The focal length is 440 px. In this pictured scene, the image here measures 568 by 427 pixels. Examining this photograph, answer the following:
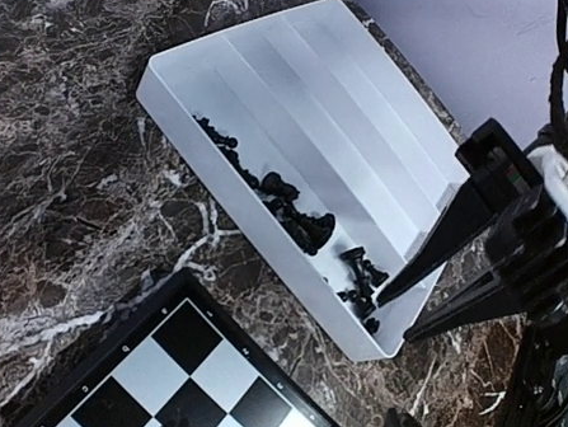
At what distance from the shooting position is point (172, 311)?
238 mm

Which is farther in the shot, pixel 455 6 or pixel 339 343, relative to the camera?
pixel 455 6

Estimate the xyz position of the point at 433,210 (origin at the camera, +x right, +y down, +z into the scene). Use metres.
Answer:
(0.140, -0.003, 0.392)

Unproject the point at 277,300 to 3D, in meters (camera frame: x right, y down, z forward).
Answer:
(-0.004, 0.060, 0.299)

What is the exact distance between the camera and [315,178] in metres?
0.345

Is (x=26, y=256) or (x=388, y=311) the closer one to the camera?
(x=26, y=256)

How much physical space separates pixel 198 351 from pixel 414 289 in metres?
0.186

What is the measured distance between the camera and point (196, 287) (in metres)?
0.253

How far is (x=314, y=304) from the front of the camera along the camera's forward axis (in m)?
0.297

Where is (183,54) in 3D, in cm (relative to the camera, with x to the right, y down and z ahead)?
(-7.5, -12.0, 30.7)

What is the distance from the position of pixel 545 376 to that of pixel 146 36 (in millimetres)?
556

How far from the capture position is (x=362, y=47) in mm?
437

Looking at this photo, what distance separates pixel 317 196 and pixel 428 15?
0.380 metres

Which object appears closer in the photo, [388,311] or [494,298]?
[494,298]

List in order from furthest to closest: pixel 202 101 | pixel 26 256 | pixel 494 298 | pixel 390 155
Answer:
1. pixel 390 155
2. pixel 202 101
3. pixel 26 256
4. pixel 494 298

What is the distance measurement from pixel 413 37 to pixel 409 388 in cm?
48.2

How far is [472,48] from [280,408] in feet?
1.745

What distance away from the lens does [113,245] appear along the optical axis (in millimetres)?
250

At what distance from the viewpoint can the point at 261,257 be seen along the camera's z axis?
305 millimetres

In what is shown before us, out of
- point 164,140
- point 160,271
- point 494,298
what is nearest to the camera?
point 494,298

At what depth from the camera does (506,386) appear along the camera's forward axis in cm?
40.7

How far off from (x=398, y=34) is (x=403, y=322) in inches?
17.84

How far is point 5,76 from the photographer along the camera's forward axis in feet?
0.797
